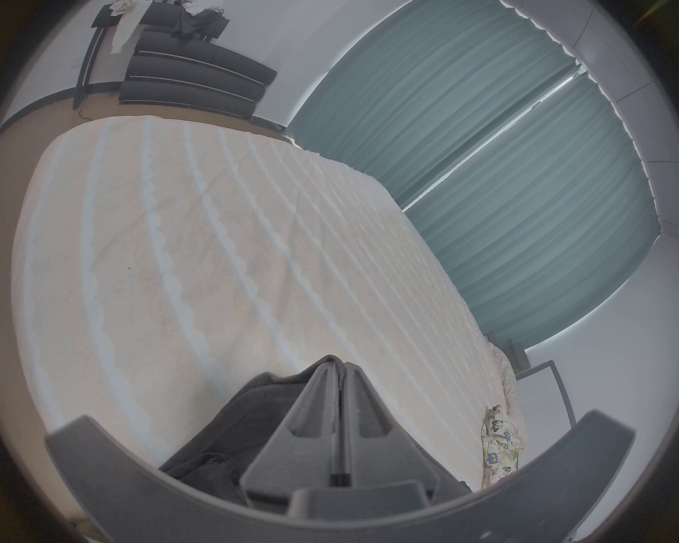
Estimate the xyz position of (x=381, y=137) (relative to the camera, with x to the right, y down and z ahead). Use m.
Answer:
(0.374, -1.190, 1.389)

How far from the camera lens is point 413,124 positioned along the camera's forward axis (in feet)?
4.022

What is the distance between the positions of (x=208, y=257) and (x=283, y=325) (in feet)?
0.377

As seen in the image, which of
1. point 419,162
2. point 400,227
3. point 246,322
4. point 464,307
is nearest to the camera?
point 246,322

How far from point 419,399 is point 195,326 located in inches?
14.67

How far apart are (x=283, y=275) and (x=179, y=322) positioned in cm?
13.6

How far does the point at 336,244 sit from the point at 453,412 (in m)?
0.501

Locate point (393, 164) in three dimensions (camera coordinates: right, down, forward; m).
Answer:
(0.475, -0.927, 1.420)

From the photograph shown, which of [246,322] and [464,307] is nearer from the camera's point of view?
[246,322]

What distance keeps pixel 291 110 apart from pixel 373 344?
7.996 feet

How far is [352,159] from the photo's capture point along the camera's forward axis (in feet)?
5.211

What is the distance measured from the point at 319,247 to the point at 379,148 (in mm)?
1574

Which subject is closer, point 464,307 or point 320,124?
point 464,307

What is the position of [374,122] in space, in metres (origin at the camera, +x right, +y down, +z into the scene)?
(0.320, -1.347, 1.368)

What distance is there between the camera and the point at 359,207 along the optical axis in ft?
1.972

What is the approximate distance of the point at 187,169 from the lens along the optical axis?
20.7 cm

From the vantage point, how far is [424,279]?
682mm

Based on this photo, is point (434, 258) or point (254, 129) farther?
point (254, 129)

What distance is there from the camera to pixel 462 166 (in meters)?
1.151

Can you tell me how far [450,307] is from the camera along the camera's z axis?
2.482ft

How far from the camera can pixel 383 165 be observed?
4.801ft

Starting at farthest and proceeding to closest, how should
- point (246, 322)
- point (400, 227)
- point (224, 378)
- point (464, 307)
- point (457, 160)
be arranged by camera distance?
point (457, 160) > point (464, 307) > point (400, 227) > point (246, 322) > point (224, 378)

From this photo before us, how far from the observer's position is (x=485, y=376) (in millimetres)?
666
